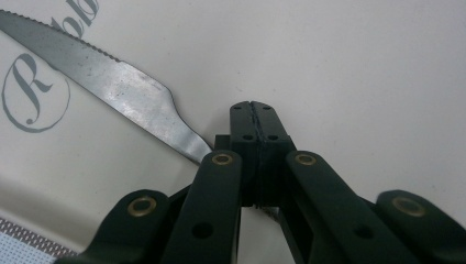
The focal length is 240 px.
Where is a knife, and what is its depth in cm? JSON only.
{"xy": [131, 91], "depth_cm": 11.2}
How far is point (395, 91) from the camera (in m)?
0.12
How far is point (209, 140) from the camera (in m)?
0.11
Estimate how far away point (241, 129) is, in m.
0.09
